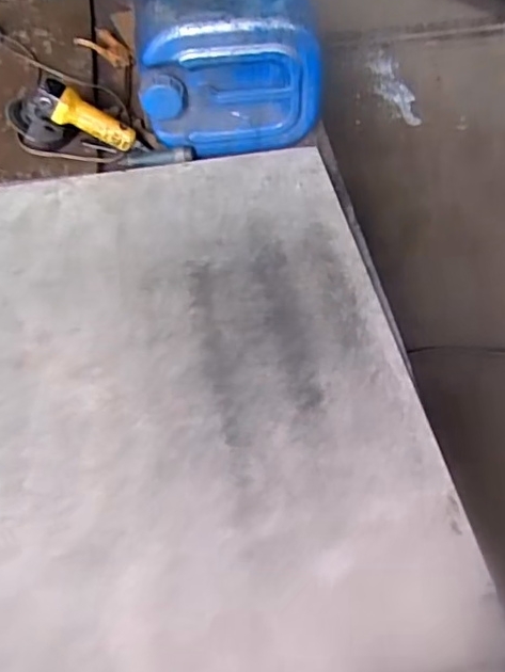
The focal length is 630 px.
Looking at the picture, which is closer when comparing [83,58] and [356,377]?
[356,377]

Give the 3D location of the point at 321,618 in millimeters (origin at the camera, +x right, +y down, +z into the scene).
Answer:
(69, 274, 615)

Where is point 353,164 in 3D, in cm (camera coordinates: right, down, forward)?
(30.1, -50.7, 181.2)

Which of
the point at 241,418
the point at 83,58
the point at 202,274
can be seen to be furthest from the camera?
the point at 83,58

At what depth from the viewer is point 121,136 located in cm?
104.6

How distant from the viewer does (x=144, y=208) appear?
0.978 m

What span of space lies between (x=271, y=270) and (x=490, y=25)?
1905 mm

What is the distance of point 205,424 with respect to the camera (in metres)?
0.747

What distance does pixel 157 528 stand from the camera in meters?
0.672

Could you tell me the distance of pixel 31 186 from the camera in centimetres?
101.3

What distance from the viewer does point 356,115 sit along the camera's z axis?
74.62 inches

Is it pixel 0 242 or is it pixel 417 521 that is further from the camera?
pixel 0 242

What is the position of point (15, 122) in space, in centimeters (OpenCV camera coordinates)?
(-37.7, -34.4, 101.2)

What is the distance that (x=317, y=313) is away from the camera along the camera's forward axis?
844mm

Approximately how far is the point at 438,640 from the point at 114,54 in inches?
45.58

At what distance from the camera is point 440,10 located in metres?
2.288

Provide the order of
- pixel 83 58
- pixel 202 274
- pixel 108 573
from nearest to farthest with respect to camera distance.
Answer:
pixel 108 573, pixel 202 274, pixel 83 58

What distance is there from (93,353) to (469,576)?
50.8cm

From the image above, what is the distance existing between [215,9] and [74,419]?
0.614 meters

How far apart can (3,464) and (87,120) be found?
0.577 m

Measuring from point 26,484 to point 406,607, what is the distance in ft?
1.393

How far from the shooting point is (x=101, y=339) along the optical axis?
0.826 meters

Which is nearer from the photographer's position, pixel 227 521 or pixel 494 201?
pixel 227 521
